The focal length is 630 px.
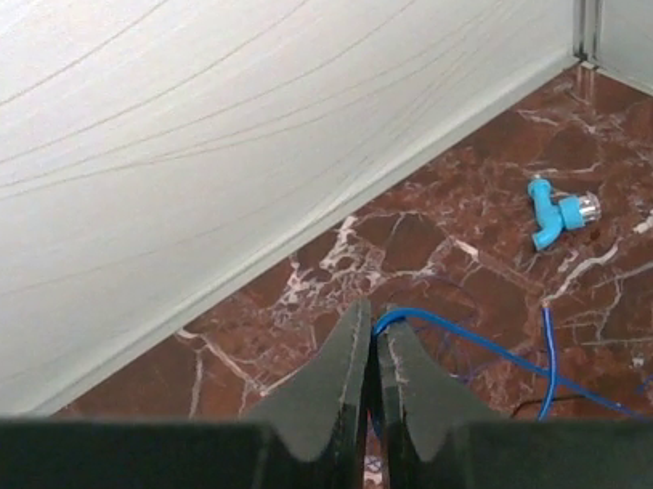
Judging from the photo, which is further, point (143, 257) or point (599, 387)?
point (143, 257)

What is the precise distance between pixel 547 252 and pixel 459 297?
11.7cm

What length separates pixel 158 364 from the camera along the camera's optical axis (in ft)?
2.440

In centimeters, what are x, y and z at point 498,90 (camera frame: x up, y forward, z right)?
(22.7, 90.3, 25.3)

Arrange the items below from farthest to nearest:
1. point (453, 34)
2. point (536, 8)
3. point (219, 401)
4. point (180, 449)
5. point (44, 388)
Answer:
point (536, 8)
point (453, 34)
point (44, 388)
point (219, 401)
point (180, 449)

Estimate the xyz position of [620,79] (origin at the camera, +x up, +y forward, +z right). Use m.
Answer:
(0.240, 0.872, 0.426)

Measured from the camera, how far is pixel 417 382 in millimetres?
93

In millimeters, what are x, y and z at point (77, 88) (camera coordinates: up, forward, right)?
(141, 581, -224)

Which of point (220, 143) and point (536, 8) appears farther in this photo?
point (536, 8)

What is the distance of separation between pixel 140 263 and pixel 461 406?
0.678 metres

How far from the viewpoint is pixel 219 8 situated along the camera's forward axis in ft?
2.003

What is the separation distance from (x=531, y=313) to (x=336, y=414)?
619mm

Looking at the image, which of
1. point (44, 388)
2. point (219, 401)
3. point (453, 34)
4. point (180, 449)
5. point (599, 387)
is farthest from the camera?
point (453, 34)

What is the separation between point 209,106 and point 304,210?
210 mm

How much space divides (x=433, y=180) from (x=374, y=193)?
3.20 inches

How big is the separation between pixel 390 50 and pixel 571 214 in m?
0.292

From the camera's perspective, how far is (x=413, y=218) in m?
0.794

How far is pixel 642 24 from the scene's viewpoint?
0.858 metres

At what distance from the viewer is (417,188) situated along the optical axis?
0.827m

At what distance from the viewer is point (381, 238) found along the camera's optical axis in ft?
2.583

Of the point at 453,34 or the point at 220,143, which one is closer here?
the point at 220,143

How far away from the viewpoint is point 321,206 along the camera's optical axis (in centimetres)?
83.0

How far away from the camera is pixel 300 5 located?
656 millimetres
